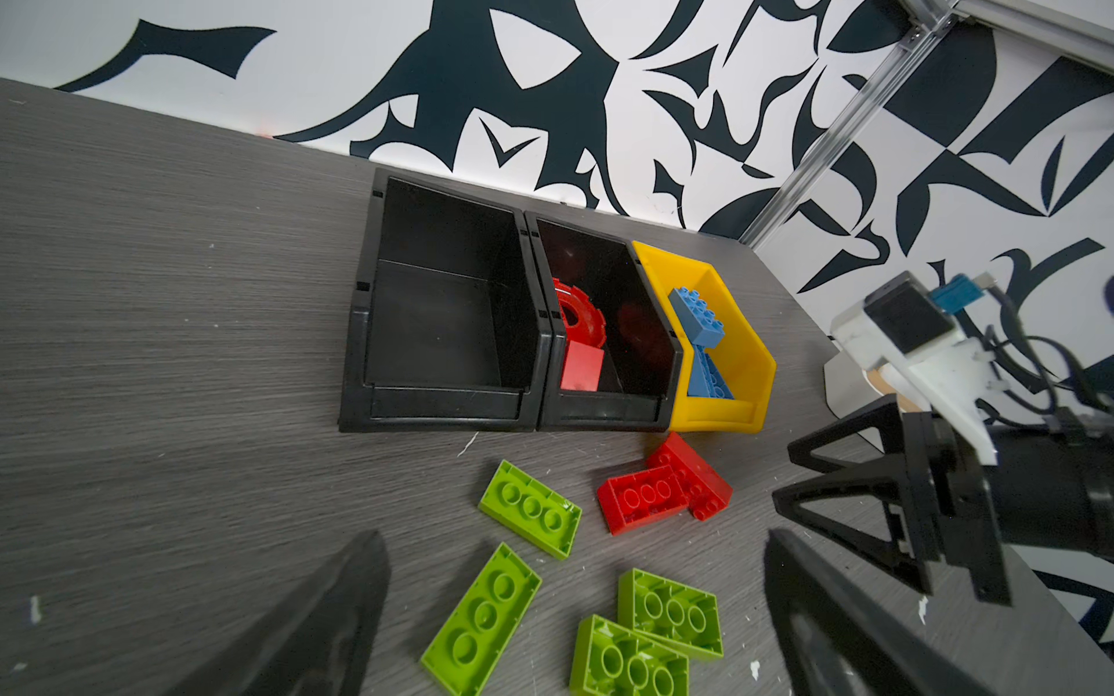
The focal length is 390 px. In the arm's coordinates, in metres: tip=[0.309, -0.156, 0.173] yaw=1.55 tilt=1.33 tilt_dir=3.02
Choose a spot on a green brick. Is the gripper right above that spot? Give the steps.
Green brick: at (462, 656)
Going straight down, the gripper lands at: (438, 679)
Offset right in the image ≈ 0.010 m
Offset up in the image ≈ 0.010 m
Image right, in the arm's axes = (cos(yaw), sin(yaw)) = (cos(1.55), sin(1.55)) = (0.021, 1.000)
Image up, in the arm's axes = (-sin(yaw), cos(yaw)) = (-1.000, 0.021)
Move = offset right * image right + offset up * image up = 0.010 * (0.021, 1.000) + 0.010 * (-1.000, 0.021) = (-0.010, 0.010) m
New position = tip + move = (0.309, -0.156) + (-0.010, 0.010) = (0.299, -0.146) m
Distance to move = sqrt((-0.010)^2 + 0.010^2) = 0.014 m
Lined up (within 0.02 m)? 0.014 < 0.02, so yes
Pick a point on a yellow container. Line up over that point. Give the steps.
Yellow container: at (740, 356)
Going straight down, the gripper lands at: (438, 679)
Offset right in the image ≈ 0.241 m
Offset up in the image ≈ 0.253 m
Image right, in the arm's axes = (cos(yaw), sin(yaw)) = (cos(1.55), sin(1.55)) = (0.021, 1.000)
Image up, in the arm's axes = (-sin(yaw), cos(yaw)) = (-1.000, 0.021)
Move = offset right * image right + offset up * image up = 0.241 * (0.021, 1.000) + 0.253 * (-1.000, 0.021) = (-0.248, 0.246) m
New position = tip + move = (0.309, -0.156) + (-0.248, 0.246) = (0.061, 0.090) m
Distance to move = sqrt((-0.248)^2 + 0.246^2) = 0.349 m
Already lined up (within 0.02 m)? 0.349 >= 0.02, so no
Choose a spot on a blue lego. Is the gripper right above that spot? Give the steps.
Blue lego: at (702, 327)
Going straight down, the gripper lands at: (438, 679)
Offset right in the image ≈ 0.177 m
Offset up in the image ≈ 0.248 m
Image right, in the arm's axes = (cos(yaw), sin(yaw)) = (cos(1.55), sin(1.55)) = (0.021, 1.000)
Image up, in the arm's axes = (-sin(yaw), cos(yaw)) = (-1.000, 0.021)
Move = offset right * image right + offset up * image up = 0.177 * (0.021, 1.000) + 0.248 * (-1.000, 0.021) = (-0.244, 0.182) m
New position = tip + move = (0.309, -0.156) + (-0.244, 0.182) = (0.065, 0.026) m
Distance to move = sqrt((-0.244)^2 + 0.182^2) = 0.304 m
Lined up (within 0.02 m)? 0.304 >= 0.02, so no
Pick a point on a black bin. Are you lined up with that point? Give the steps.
Black bin: at (450, 329)
Going straight down, the gripper lands at: (438, 679)
Offset right in the image ≈ -0.042 m (measured parallel to the ground, though from here the point appears right of the landing spot)
Offset up in the image ≈ 0.215 m
Image right, in the arm's axes = (cos(yaw), sin(yaw)) = (cos(1.55), sin(1.55)) = (0.021, 1.000)
Image up, in the arm's axes = (-sin(yaw), cos(yaw)) = (-1.000, 0.021)
Move = offset right * image right + offset up * image up = -0.042 * (0.021, 1.000) + 0.215 * (-1.000, 0.021) = (-0.216, -0.037) m
New position = tip + move = (0.309, -0.156) + (-0.216, -0.037) = (0.093, -0.193) m
Distance to move = sqrt((-0.216)^2 + (-0.037)^2) = 0.219 m
Lined up (within 0.02 m)? 0.219 >= 0.02, so no
